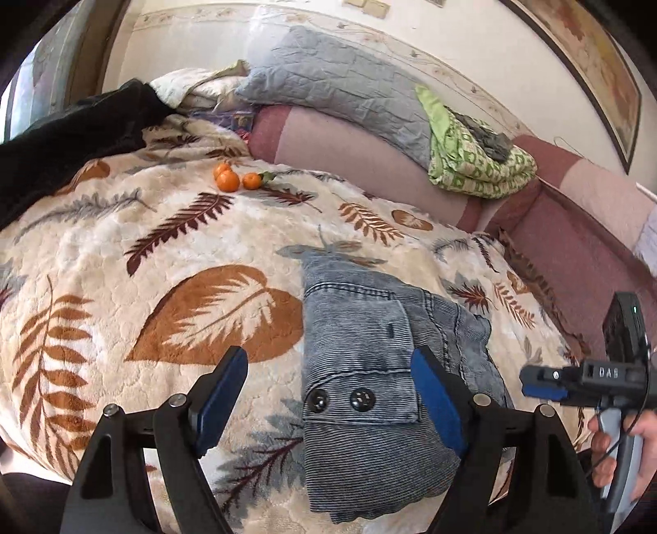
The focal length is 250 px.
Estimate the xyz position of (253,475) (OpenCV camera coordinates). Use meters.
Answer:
(-0.044, 0.115, 0.114)

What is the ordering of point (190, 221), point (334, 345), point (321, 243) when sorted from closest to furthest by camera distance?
point (334, 345) → point (190, 221) → point (321, 243)

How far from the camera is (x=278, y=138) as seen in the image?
0.60m

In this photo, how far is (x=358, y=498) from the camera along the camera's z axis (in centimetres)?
8.7

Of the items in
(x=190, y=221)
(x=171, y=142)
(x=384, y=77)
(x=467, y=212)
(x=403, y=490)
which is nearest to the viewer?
(x=403, y=490)

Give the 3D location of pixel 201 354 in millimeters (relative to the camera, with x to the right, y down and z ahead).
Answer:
(-90, 51, 158)

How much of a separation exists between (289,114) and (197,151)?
294 millimetres

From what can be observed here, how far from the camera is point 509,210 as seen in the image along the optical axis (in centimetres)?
73.1

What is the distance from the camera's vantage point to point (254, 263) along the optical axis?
0.26 m

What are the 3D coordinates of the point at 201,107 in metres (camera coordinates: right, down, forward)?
(-0.364, -0.506, 0.532)

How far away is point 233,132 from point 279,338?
0.64 m

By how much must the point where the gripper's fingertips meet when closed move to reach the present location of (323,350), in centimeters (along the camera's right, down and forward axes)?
(-0.2, 0.8, 2.5)

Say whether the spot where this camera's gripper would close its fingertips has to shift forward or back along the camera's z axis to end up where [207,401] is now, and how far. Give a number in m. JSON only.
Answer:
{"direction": "back", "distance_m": 0.061}

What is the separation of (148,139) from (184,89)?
18.5 cm

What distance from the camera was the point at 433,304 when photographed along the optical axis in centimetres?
22.6

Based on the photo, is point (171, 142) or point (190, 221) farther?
point (171, 142)

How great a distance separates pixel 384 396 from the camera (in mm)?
130

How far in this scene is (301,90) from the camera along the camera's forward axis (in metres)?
0.53

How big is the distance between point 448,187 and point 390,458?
726 mm

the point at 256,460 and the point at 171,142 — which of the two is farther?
the point at 171,142

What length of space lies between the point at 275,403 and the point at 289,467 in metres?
0.04

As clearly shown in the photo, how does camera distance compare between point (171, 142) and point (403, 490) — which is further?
point (171, 142)

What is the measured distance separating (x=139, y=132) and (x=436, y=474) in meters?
0.78

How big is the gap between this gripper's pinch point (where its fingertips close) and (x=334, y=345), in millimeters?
27

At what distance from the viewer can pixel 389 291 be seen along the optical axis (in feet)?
0.70

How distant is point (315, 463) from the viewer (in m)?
0.11

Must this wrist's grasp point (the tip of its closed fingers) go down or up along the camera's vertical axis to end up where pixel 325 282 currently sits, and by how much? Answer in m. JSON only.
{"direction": "up", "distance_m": 0.035}
